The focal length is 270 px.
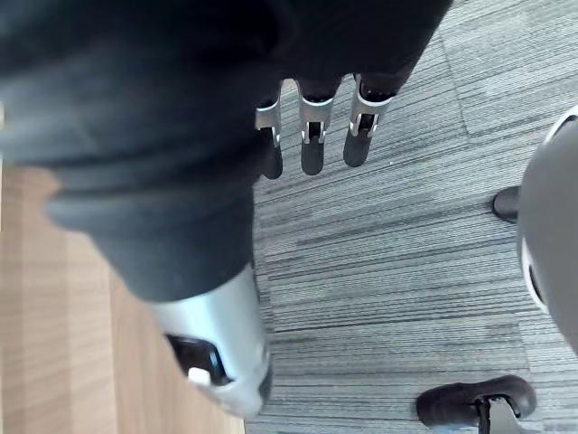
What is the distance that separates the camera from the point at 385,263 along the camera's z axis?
55.7cm

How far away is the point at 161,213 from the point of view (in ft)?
0.158

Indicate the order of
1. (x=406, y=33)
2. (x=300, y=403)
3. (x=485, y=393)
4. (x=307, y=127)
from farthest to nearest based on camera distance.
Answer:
(x=300, y=403)
(x=485, y=393)
(x=307, y=127)
(x=406, y=33)

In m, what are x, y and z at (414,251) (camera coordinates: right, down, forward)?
(0.263, 0.047, 0.536)

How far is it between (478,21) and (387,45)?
684 millimetres

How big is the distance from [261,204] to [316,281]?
0.235 metres

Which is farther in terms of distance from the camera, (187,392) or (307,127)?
(187,392)

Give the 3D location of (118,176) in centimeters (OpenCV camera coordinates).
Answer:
(-2.7, -0.8, 4.5)

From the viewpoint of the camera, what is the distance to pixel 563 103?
18.13 inches

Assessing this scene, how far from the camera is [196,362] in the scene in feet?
0.252

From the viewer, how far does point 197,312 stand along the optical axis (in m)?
0.067

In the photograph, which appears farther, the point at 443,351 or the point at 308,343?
the point at 308,343

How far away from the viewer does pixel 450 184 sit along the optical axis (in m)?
0.520

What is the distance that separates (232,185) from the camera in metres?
0.054

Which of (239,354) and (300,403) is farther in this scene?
(300,403)

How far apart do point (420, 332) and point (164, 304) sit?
22.47 inches

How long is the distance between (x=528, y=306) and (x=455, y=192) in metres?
0.227

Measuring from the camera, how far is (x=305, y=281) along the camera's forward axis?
0.625 meters

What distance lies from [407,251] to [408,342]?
174 mm

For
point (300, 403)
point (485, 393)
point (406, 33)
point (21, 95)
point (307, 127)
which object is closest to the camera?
point (21, 95)

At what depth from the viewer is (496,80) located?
1.654 ft

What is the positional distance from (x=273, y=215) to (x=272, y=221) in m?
0.014

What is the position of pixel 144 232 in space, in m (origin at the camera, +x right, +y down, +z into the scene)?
(-0.026, 0.001, 0.051)
